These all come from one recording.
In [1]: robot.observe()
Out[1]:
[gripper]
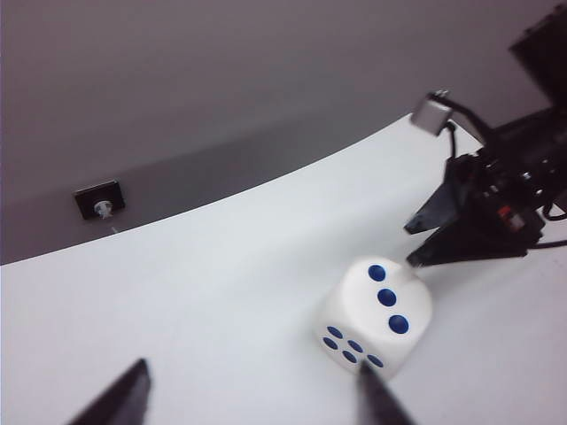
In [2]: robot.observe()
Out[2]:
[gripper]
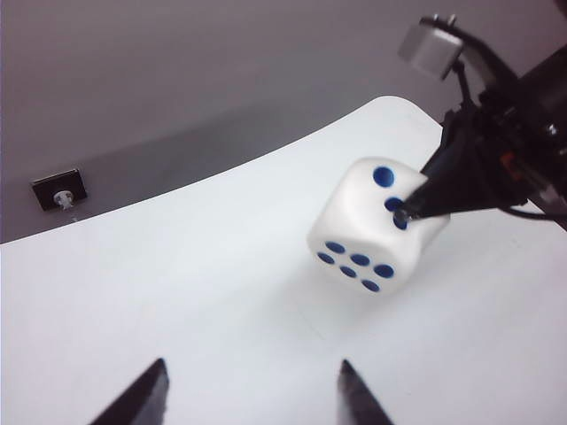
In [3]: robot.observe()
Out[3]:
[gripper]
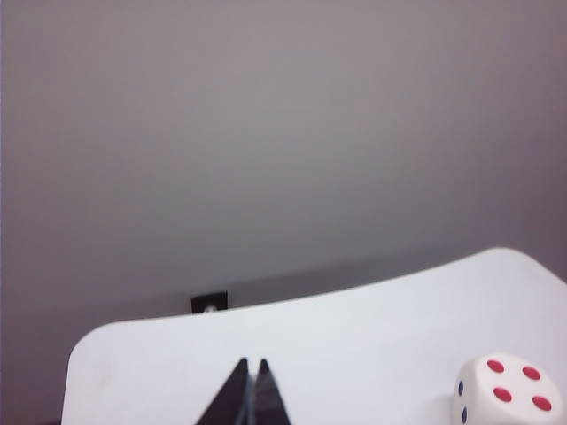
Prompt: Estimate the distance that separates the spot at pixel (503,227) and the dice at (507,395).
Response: 0.913 meters

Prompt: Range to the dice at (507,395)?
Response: 0.363 meters

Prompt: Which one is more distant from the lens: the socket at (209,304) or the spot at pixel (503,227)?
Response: the spot at pixel (503,227)

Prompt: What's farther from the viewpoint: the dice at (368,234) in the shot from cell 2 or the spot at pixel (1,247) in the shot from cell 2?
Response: the spot at pixel (1,247) in the shot from cell 2

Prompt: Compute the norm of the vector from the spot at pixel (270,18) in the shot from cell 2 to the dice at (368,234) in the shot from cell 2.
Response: 0.657 meters

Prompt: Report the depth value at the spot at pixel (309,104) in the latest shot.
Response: 0.783 meters

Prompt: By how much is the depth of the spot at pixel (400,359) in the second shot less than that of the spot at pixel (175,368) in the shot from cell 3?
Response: 0.071 meters

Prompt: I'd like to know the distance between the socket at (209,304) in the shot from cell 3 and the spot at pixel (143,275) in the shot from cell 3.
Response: 0.177 meters

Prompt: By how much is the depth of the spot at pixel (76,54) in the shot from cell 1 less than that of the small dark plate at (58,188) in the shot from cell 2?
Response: 0.190 meters

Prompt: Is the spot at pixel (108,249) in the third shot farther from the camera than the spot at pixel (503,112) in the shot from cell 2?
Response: yes

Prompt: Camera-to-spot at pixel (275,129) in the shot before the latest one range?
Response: 1.052 meters

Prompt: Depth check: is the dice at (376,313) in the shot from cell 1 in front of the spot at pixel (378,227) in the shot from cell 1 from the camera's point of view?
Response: yes

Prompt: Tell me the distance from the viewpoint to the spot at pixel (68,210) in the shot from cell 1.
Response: 0.813 meters

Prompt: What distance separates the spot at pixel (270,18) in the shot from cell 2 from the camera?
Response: 0.789 meters

